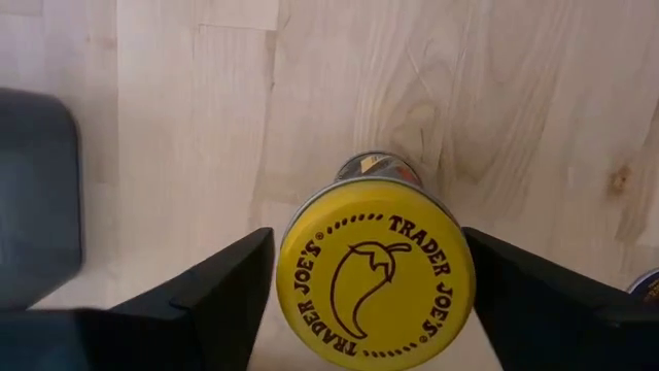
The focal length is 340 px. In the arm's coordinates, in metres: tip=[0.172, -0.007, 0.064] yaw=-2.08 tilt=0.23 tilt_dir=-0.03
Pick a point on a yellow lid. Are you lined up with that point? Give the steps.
Yellow lid: pixel (376, 270)
Going straight down, the gripper lands at: (363, 247)
Gap right in the picture ≈ 0.003 m
Gap up in the picture ≈ 0.006 m (measured parallel to the ground, though from here the point appears below the landing spot)
Picture right, in the arm's axes = (cos(yaw), sin(yaw)) = (cos(-2.08), sin(-2.08)) = (-0.487, -0.873)
Picture up, in the arm's axes = (-sin(yaw), cos(yaw)) = (0.873, -0.487)
Move = gap right × picture right + gap up × picture up = 0.003 × (-0.487, -0.873) + 0.006 × (0.873, -0.487) = (0.004, -0.006) m
Target = tip + move = (0.172, -0.007) + (0.004, -0.006) = (0.176, -0.013) m
Length of the move = √(0.004² + (-0.006)²) = 0.007 m
Lined up (within 0.02 m)? 0.007 < 0.02, so yes
